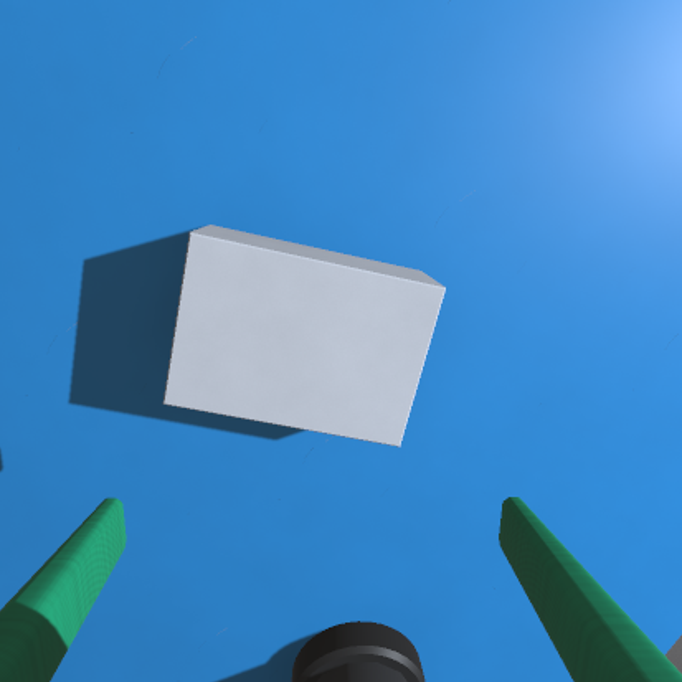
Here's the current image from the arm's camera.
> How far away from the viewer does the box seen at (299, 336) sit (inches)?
Maybe 8.3in.
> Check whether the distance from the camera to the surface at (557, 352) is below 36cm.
yes
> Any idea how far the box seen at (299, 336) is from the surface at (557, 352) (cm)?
~15.9cm
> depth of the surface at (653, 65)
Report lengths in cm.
22.8cm or so.
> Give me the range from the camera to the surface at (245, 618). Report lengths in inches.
Somewhere near 12.5in.
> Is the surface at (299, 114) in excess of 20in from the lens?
no
